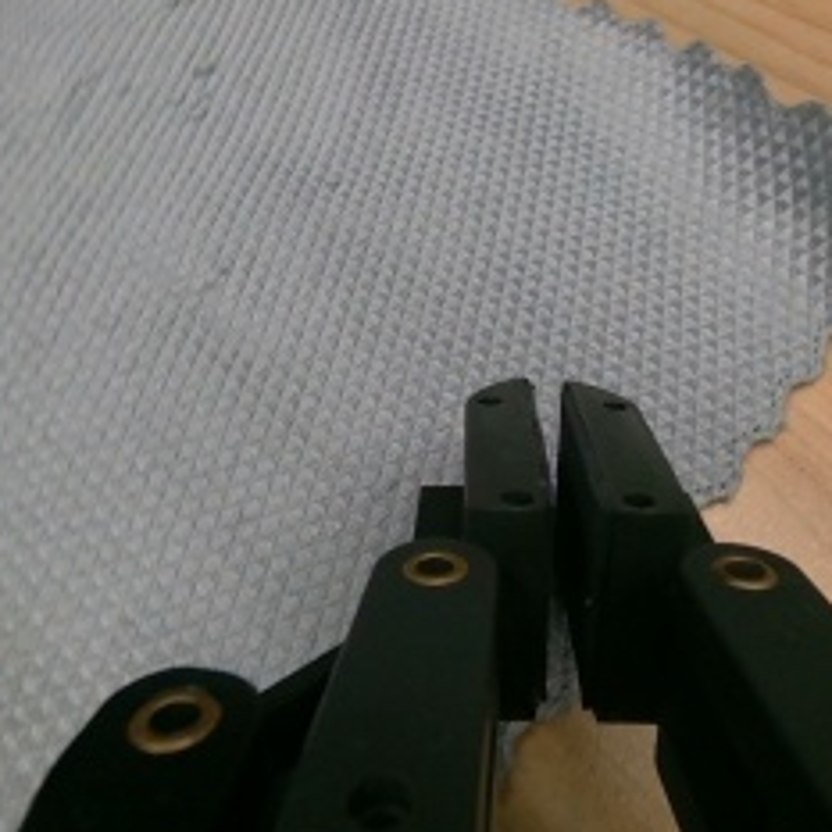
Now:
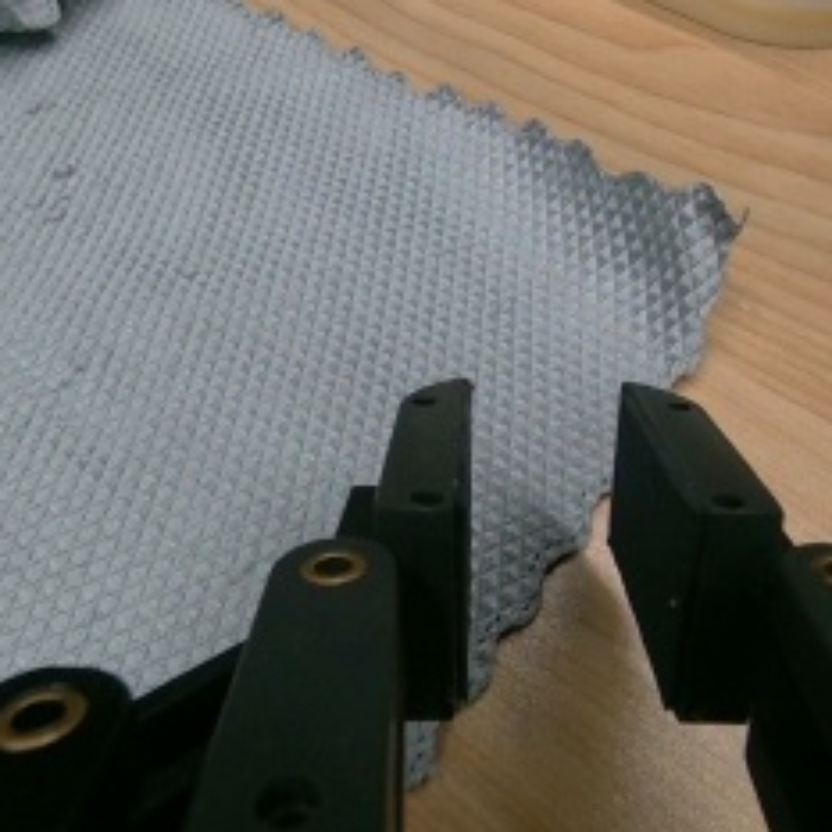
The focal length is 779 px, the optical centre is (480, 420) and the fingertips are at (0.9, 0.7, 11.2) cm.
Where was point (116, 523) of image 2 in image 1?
[261, 428]
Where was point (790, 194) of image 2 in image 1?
out of view
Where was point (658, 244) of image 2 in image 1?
[829, 183]
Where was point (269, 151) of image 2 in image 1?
[412, 60]
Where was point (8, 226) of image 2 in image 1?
[150, 122]
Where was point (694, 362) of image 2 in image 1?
out of view
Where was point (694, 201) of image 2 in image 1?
out of view
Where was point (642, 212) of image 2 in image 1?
[814, 147]
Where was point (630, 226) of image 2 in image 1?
[798, 162]
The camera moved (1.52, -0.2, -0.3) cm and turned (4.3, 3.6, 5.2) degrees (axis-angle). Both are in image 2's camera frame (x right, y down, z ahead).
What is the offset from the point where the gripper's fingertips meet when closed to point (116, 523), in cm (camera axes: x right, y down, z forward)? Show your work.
Match in image 1: (261, 428)
Lens distortion: small
Corrected for the turn = (261, 428) rotated by (-4.3, -3.6, -5.2) degrees = (210, 510)
Parallax in x = 210 − 116 = 94 px
Pixels from centre = 210 − 480 = -270 px
Depth = (focal length × move right − pixels from centre × move ahead) / parallax = (779 × 1.52 − (-270) × (-0.3)) / 94 = (1184.08 − 81) / 94 = 1103.08 / 94 = 11.7 cm
Right of the camera = (x − centre x) × depth / focal length = (116 − 480) × 11.7 / 779 = -5.5 cm
Down from the camera = (y − centre y) × depth / focal length = (523 − 420) × 11.7 / 779 = 1.5 cm
From the fingertips = (right, down, depth) − fingertips = (-5.5, 1.5, 11.7) − (0.9, 0.7, 11.2) = (-6.4, 0.8, 0.5) cm
Between the fingers? no
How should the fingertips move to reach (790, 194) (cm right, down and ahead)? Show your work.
Match in image 1: out of view, so can't triangulate
Depth by eye ≈ 16.3 cm
Right of the camera = (x − centre x) × depth / focal length = (790 − 480) × 16.3 / 779 = 6.5 cm
Down from the camera = (y − centre y) × depth / focal length = (194 − 420) × 16.3 / 779 = -4.7 cm
From the fingertips = (right, down, depth) − fingertips = (6.5, -4.7, 16.3) − (0.9, 0.7, 11.2) = (5.6, -5.4, 5.1) cm
Between the fingers? no
